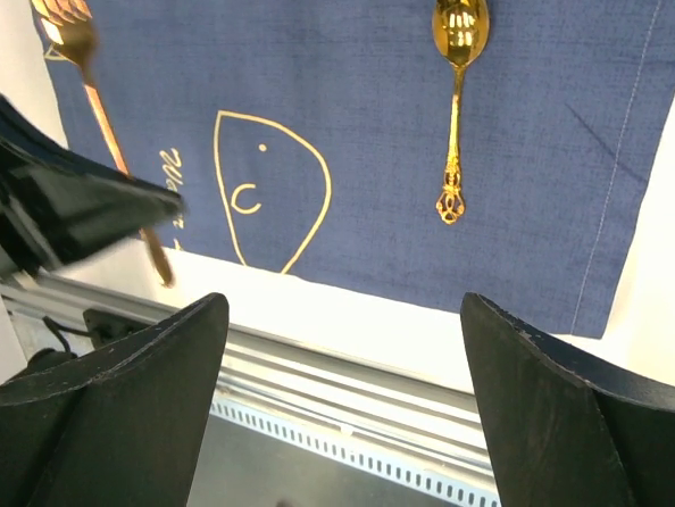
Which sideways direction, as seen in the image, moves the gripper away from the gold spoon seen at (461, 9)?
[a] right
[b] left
b

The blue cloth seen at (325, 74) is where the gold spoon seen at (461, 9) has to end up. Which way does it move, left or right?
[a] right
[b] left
b

